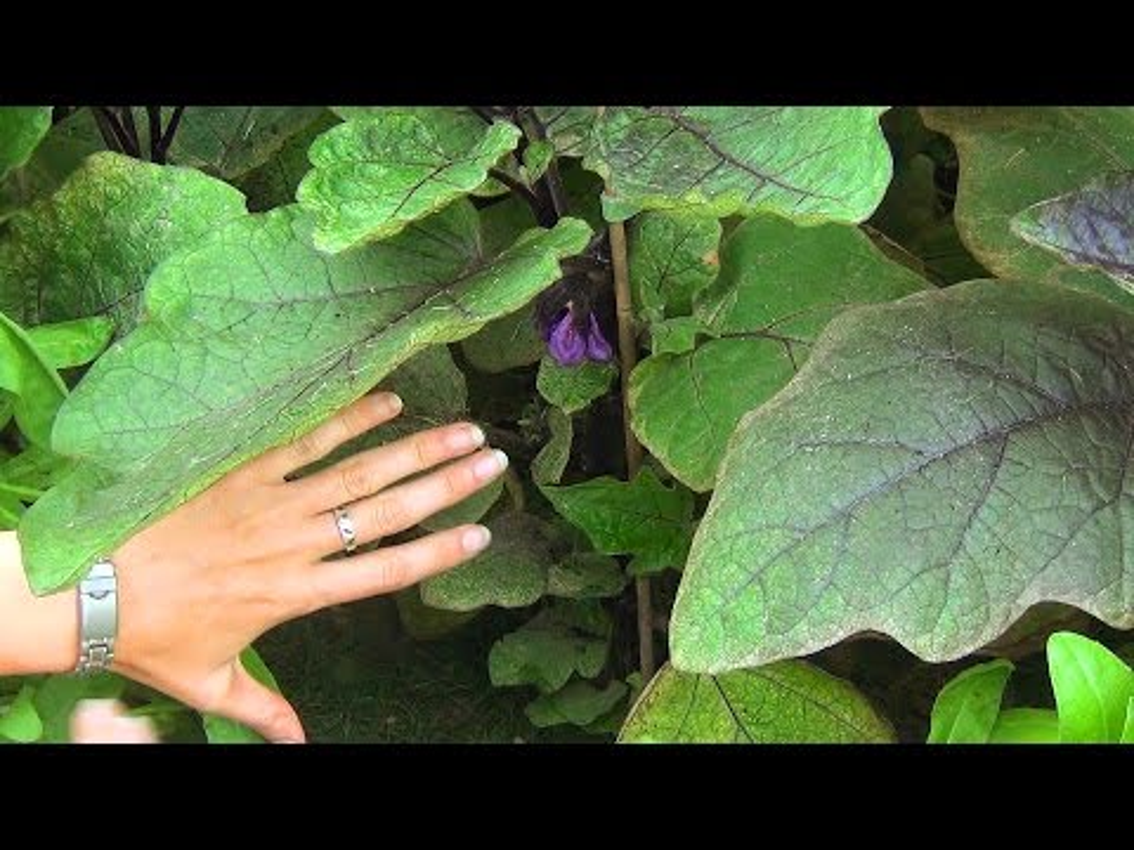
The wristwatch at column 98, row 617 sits 104.0 cm from the camera.
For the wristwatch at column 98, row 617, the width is 1.6 cm.
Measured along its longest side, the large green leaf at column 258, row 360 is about 25.3 cm.
